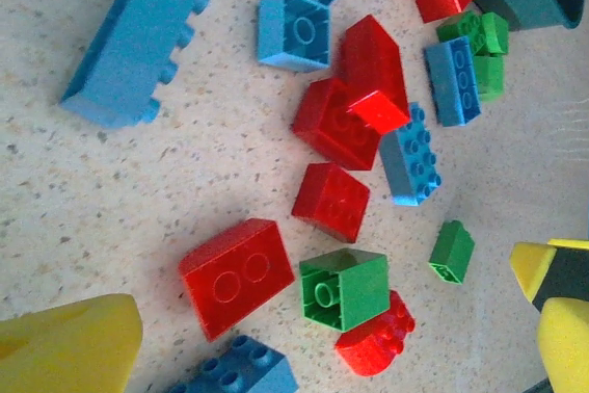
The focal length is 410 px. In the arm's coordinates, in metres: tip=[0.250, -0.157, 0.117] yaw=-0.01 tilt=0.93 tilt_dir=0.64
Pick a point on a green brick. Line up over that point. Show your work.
Green brick: pixel (345, 288)
Going straight down, the gripper lands at: (151, 257)
Offset right in the picture ~ 0.083 m
Offset up in the picture ~ -0.022 m
Picture right, in the arm's axes = (cos(yaw), sin(yaw)) = (cos(-0.01), sin(-0.01)) = (1.000, -0.010)
Picture up, in the arm's axes = (-sin(yaw), cos(yaw)) = (0.010, 1.000)
Move = offset right * picture right + offset up * picture up = 0.083 * (1.000, -0.010) + (-0.022) * (0.010, 1.000) = (0.083, -0.023) m
Target = tip + move = (0.250, -0.157) + (0.083, -0.023) = (0.333, -0.180) m
Length of the move = sqrt(0.083**2 + (-0.023)**2) = 0.086 m
Lined up before the move (within 0.02 m)? 0.086 >= 0.02, so no
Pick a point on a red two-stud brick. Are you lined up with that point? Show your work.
Red two-stud brick: pixel (237, 277)
Going straight down, the gripper lands at: (151, 257)
Offset right in the picture ~ 0.028 m
Offset up in the picture ~ -0.009 m
Picture right, in the arm's axes = (cos(yaw), sin(yaw)) = (cos(-0.01), sin(-0.01)) = (1.000, -0.010)
Picture up, in the arm's axes = (-sin(yaw), cos(yaw)) = (0.010, 1.000)
Move = offset right * picture right + offset up * picture up = 0.028 * (1.000, -0.010) + (-0.009) * (0.010, 1.000) = (0.028, -0.009) m
Target = tip + move = (0.250, -0.157) + (0.028, -0.009) = (0.278, -0.166) m
Length of the move = sqrt(0.028**2 + (-0.009)**2) = 0.029 m
Lined up (within 0.02 m)? 0.029 >= 0.02, so no
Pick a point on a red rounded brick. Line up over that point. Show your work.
Red rounded brick: pixel (376, 339)
Going straight down, the gripper lands at: (151, 257)
Offset right in the picture ~ 0.126 m
Offset up in the picture ~ -0.063 m
Picture right, in the arm's axes = (cos(yaw), sin(yaw)) = (cos(-0.01), sin(-0.01)) = (1.000, -0.010)
Picture up, in the arm's axes = (-sin(yaw), cos(yaw)) = (0.010, 1.000)
Move = offset right * picture right + offset up * picture up = 0.126 * (1.000, -0.010) + (-0.063) * (0.010, 1.000) = (0.125, -0.064) m
Target = tip + move = (0.250, -0.157) + (0.125, -0.064) = (0.375, -0.221) m
Length of the move = sqrt(0.125**2 + (-0.064)**2) = 0.140 m
Lined up before the move (within 0.02 m)? 0.140 >= 0.02, so no
